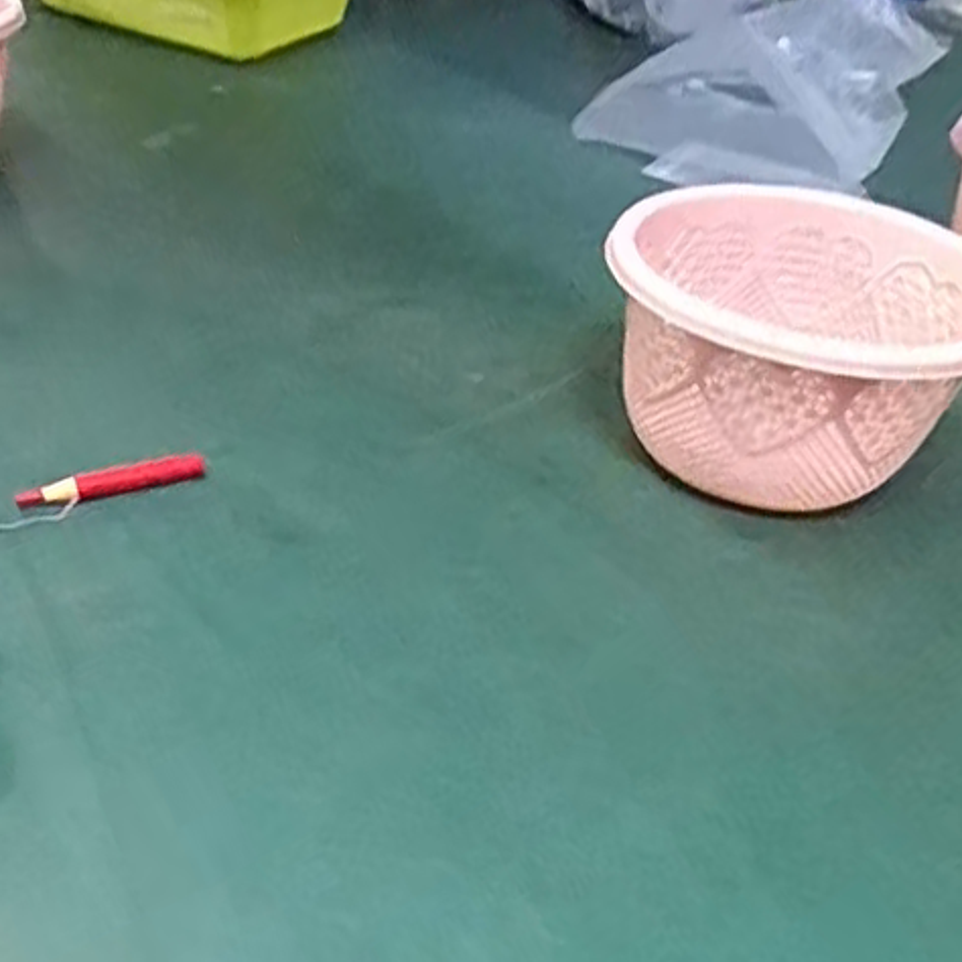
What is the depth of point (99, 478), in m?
0.452
